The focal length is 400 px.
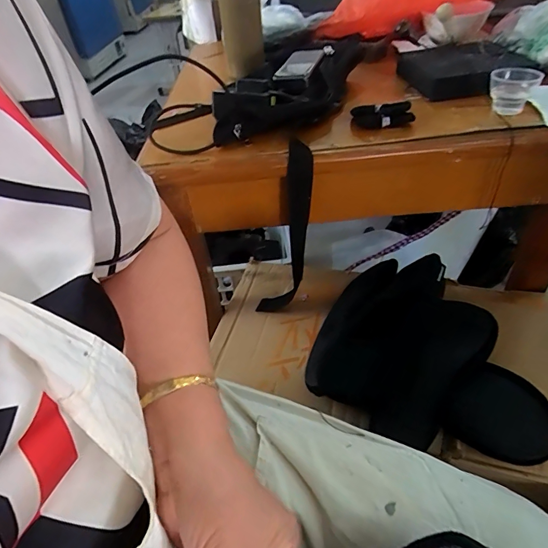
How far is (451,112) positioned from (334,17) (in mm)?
381

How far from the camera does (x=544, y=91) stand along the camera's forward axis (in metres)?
0.54

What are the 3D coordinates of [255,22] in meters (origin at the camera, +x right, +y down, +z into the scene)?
(-0.032, -0.426, 0.677)

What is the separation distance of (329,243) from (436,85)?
66.5cm

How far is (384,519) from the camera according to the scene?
295mm

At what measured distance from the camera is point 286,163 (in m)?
0.49

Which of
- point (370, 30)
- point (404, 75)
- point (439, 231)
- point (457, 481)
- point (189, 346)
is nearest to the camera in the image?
point (189, 346)

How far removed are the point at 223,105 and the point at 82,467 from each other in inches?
16.97

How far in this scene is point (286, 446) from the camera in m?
0.34

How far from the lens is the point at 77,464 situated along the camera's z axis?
234mm

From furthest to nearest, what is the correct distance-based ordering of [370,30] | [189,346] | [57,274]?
1. [370,30]
2. [189,346]
3. [57,274]

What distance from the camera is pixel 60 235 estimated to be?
0.18 metres

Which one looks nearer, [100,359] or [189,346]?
[100,359]

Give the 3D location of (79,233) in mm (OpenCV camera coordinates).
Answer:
(-88, -18, 181)

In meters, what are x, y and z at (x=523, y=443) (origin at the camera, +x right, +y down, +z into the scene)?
(0.292, 0.199, 0.479)

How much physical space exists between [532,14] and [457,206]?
0.926 feet

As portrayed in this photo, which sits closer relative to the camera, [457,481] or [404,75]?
[457,481]

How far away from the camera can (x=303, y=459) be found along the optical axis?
0.34 metres

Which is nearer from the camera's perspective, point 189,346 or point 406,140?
point 189,346

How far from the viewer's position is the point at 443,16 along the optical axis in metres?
0.62

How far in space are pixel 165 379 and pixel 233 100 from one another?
1.198 ft

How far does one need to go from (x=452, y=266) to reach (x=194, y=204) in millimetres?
778

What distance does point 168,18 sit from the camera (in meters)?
2.27
